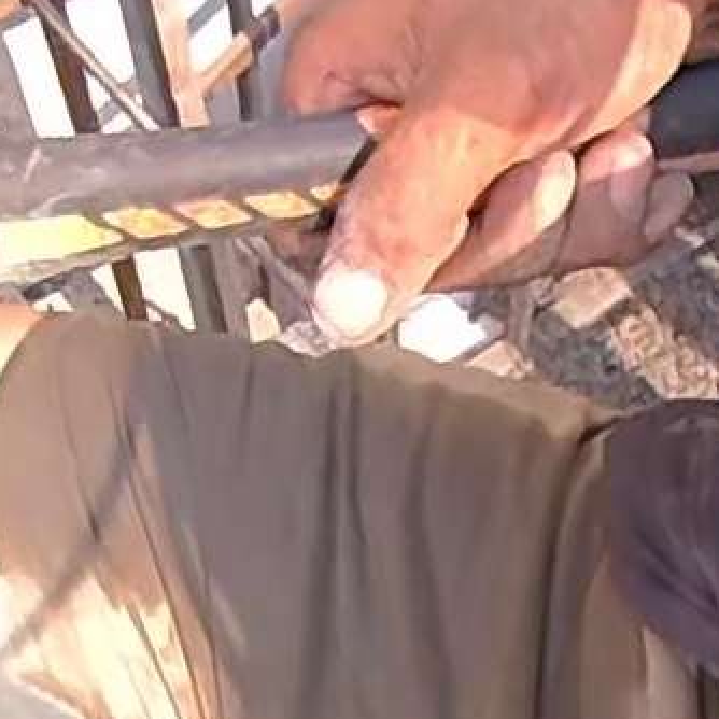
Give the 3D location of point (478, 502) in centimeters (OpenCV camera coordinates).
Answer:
(4.0, 4.7, 43.4)

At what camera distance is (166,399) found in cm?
45.0

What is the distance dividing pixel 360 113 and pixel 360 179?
0.070 ft

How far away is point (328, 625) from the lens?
16.29 inches

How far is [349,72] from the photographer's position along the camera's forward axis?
0.29 m

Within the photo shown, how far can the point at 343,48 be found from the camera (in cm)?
29.5

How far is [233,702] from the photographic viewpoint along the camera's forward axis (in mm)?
411

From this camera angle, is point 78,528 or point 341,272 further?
point 78,528

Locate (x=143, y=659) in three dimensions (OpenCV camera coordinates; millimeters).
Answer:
(-70, 97, 427)

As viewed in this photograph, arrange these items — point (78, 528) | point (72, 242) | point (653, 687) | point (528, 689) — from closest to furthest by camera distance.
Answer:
point (72, 242) → point (653, 687) → point (528, 689) → point (78, 528)

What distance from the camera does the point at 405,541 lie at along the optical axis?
42.8 cm

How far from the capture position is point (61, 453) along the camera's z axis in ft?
1.44

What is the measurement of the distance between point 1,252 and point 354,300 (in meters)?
0.07

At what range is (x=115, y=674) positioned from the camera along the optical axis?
0.43 metres

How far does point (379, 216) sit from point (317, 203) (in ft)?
0.07

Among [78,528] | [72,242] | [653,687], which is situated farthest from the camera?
[78,528]

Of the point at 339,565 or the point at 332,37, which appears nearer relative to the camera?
the point at 332,37

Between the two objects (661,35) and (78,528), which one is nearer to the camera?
(661,35)

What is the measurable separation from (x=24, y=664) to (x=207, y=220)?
0.24m

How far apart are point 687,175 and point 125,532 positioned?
226 millimetres

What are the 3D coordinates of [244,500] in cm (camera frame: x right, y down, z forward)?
(-3.8, 4.6, 43.5)

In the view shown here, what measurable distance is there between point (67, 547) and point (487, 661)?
14.5 cm

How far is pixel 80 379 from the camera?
44.4 centimetres
